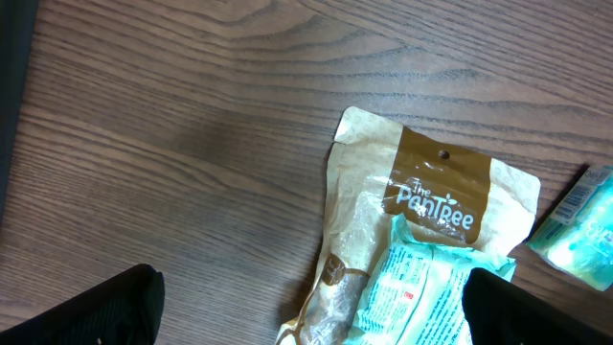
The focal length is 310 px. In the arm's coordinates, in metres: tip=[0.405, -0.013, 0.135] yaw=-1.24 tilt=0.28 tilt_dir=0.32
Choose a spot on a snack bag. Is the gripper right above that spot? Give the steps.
Snack bag: at (463, 196)
Spot straight below the gripper: (306, 186)
Error right in the image ≈ 0.105 m
Error up in the image ≈ -0.001 m
Image right, in the arm's axes = (cos(yaw), sin(yaw)) = (cos(-1.24), sin(-1.24)) = (0.325, -0.946)
Image up, in the arm's axes = (-sin(yaw), cos(yaw)) = (0.946, 0.325)
Move = error right × image right + error up × image up = 0.105 × (0.325, -0.946) + (-0.001) × (0.946, 0.325) = (0.033, -0.100) m
Target = tip + move = (0.405, -0.013) + (0.033, -0.100) = (0.438, -0.113) m
Distance to move = √(0.033² + (-0.100)²) = 0.105 m
Lined up (within 0.02 m)? 0.105 ≥ 0.02, so no
